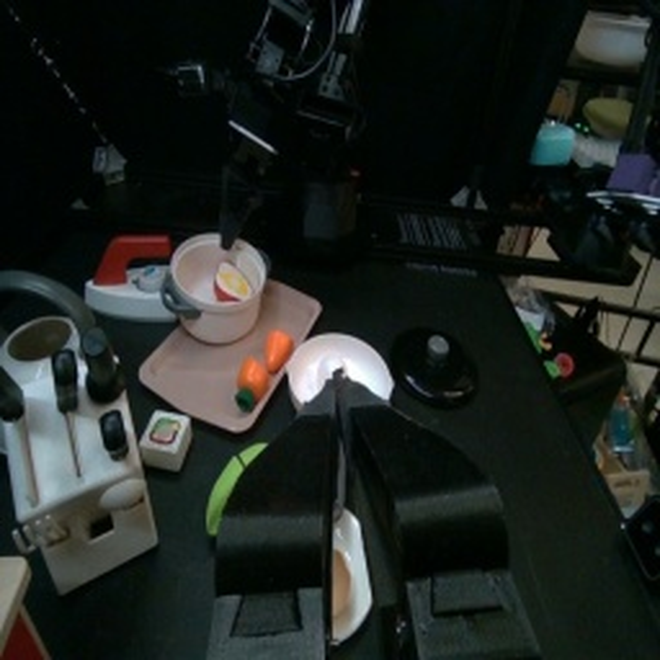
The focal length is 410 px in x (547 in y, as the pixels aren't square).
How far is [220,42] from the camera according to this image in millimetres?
720

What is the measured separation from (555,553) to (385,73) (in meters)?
0.642

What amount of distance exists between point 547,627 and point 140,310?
1.685 feet

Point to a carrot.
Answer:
[269,364]

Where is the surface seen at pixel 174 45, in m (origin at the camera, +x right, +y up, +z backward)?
(-0.285, 0.392, -0.726)

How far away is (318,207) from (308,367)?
239 millimetres

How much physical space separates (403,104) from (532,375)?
456mm

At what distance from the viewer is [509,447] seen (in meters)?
0.449

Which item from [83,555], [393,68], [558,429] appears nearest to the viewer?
[83,555]

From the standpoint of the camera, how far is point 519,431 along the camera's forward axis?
46.5 centimetres

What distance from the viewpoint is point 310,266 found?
64.6 centimetres

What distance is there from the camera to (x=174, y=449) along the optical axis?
1.246 ft

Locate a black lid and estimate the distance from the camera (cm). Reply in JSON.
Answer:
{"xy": [436, 377], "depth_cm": 48.9}

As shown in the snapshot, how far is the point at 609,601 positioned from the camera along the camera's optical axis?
34.9cm

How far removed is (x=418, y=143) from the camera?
2.621 ft

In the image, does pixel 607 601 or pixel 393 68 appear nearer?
pixel 607 601

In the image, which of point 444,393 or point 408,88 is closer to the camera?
point 444,393

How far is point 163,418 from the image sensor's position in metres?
0.401

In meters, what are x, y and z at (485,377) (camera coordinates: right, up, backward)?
(0.199, -0.043, -0.518)
